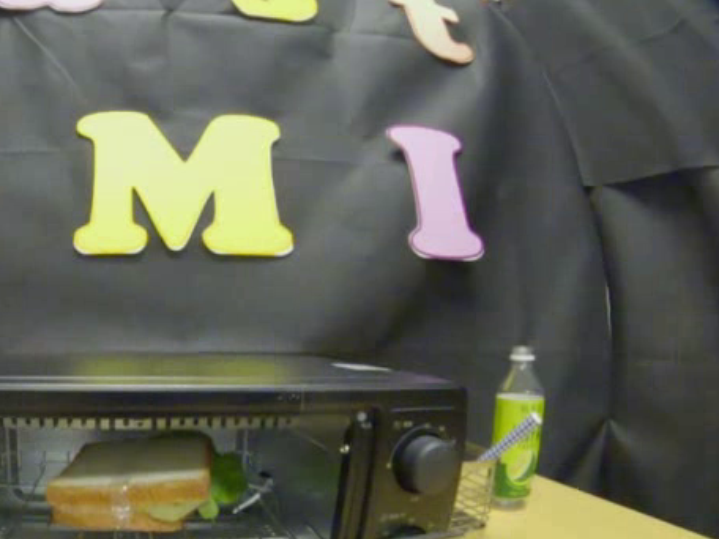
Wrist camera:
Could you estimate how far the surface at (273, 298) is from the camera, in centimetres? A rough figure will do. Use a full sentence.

The surface at (273, 298) sits 80 centimetres from the camera.

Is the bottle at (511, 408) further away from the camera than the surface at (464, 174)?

No.

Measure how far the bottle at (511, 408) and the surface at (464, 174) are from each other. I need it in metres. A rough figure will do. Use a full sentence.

The vector from the bottle at (511, 408) to the surface at (464, 174) has a length of 0.61 metres.

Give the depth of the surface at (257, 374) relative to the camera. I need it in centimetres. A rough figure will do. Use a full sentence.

The surface at (257, 374) sits 30 centimetres from the camera.

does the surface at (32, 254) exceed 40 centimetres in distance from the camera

Yes.

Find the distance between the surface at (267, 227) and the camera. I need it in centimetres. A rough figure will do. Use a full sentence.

Seen from the camera, the surface at (267, 227) lies at a depth of 84 centimetres.

